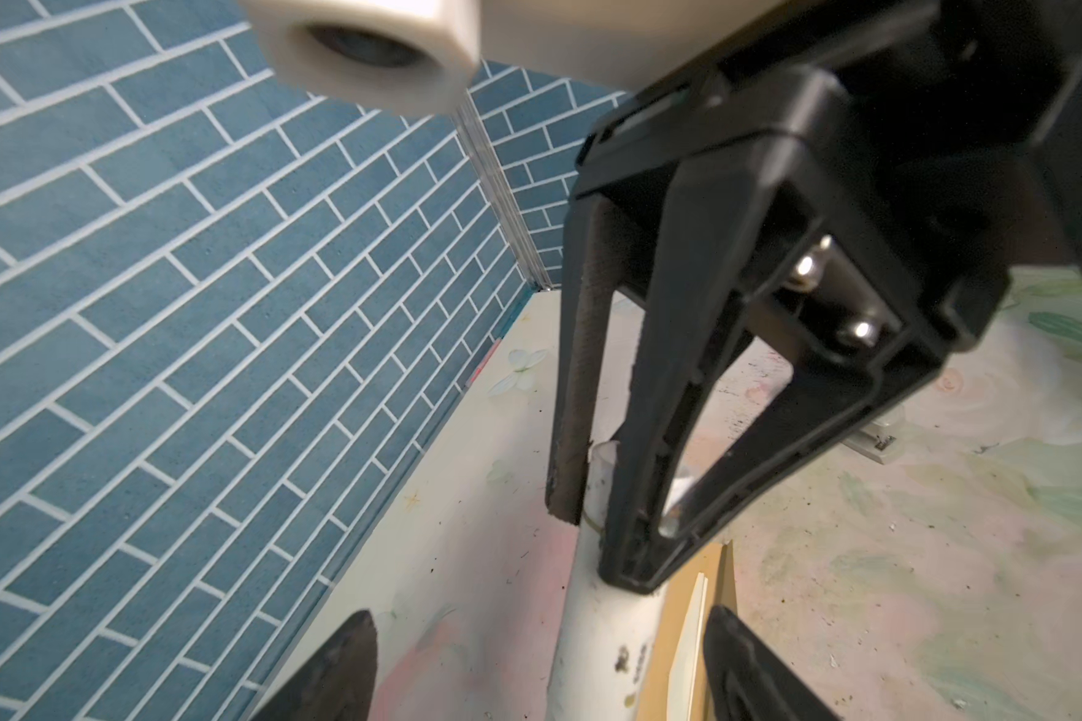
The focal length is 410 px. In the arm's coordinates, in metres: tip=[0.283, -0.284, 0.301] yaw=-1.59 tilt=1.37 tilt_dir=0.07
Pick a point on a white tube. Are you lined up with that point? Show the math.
White tube: pixel (611, 617)
Spot straight below the gripper: (562, 659)
Error right in the picture ≈ 0.016 m
Error up in the picture ≈ 0.003 m
Picture right, in the arm's axes = (cos(yaw), sin(yaw)) = (cos(-1.59), sin(-1.59)) = (-0.019, -1.000)
Picture up, in the arm's axes = (-sin(yaw), cos(yaw)) = (1.000, -0.019)
Move = error right · picture right + error up · picture up = 0.016 · (-0.019, -1.000) + 0.003 · (1.000, -0.019) = (0.003, -0.016) m
Goal = tip + move = (0.283, -0.284) + (0.003, -0.016) = (0.286, -0.300) m
Length of the move = √(0.003² + (-0.016)²) = 0.016 m
Lined up (within 0.02 m)? 0.016 < 0.02, so yes
